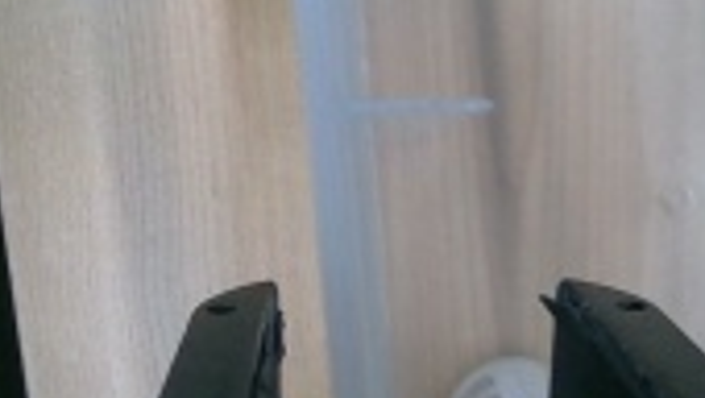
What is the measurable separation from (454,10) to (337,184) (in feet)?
0.154

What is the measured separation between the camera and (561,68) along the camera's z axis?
0.208 metres

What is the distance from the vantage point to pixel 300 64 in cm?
21.0

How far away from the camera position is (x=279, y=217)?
212 millimetres

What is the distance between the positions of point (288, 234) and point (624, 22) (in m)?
0.090

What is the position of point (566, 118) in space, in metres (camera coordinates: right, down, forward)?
(0.049, -0.018, 0.209)

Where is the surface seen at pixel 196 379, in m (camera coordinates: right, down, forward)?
(-0.014, 0.017, 0.081)

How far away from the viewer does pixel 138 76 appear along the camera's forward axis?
0.212 metres

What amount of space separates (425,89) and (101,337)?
0.097 meters

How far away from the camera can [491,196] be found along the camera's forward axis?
0.690 feet

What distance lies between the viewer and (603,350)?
0.083 metres

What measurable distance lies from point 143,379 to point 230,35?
0.276ft

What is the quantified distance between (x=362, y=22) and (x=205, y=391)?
0.467 feet

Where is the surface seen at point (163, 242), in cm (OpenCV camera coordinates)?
(-4.5, 1.1, 21.3)

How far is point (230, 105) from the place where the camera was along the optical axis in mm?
212

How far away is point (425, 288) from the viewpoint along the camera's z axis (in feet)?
0.696

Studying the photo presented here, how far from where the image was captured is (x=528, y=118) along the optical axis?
20.9 cm

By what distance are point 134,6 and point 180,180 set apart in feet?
0.134
